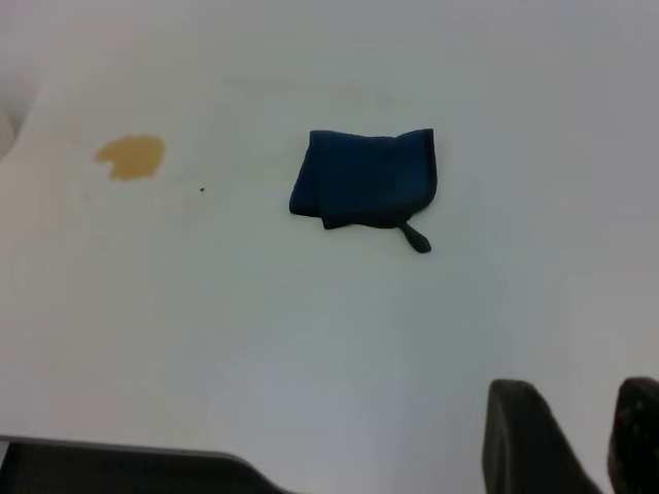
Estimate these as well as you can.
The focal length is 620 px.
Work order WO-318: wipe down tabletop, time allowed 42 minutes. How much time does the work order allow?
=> The work order allows 42 minutes.
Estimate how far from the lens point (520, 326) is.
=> 50.7 cm
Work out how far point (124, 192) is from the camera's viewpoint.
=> 61.3 cm
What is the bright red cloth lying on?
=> The cloth is dark blue, not red, and it's lying on a white surface.
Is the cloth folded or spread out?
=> Folded up
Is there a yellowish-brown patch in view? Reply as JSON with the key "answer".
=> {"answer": "yes"}
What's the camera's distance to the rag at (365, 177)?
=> 58.0 cm
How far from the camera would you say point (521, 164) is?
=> 60.3 cm
